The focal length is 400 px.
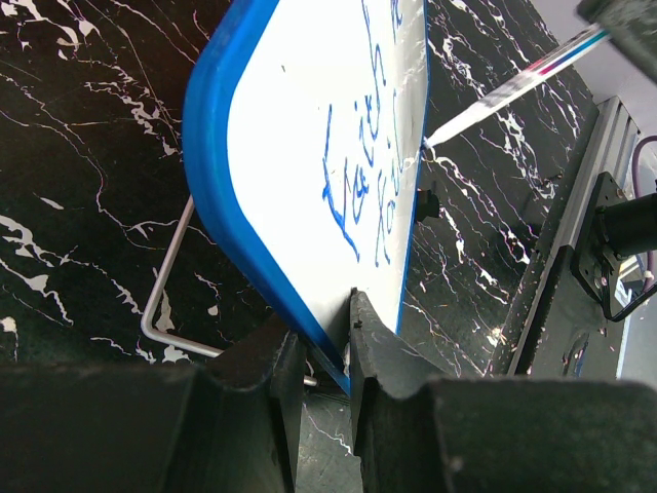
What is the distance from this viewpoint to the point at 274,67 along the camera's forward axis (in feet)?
0.259

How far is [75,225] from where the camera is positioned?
0.197m

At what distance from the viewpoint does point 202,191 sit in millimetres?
65

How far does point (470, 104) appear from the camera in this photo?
1.369ft

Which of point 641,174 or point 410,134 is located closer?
point 410,134

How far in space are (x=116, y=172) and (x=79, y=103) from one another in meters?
0.042

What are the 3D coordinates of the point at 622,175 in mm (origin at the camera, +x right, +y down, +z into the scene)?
(433, -111, 585)

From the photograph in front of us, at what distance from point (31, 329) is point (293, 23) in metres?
0.177

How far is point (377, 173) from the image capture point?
0.569 ft

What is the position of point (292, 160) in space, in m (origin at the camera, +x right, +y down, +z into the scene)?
(-0.009, -0.020, 0.090)

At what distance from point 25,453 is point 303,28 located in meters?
0.093

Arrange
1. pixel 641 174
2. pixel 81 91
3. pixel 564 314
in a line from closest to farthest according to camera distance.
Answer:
pixel 81 91, pixel 564 314, pixel 641 174

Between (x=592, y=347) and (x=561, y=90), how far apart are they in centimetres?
35.4

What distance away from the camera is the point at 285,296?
9.0 centimetres

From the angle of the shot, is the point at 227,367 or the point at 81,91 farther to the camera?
the point at 81,91

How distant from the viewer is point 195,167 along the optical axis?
63 millimetres

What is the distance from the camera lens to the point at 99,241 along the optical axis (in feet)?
0.656
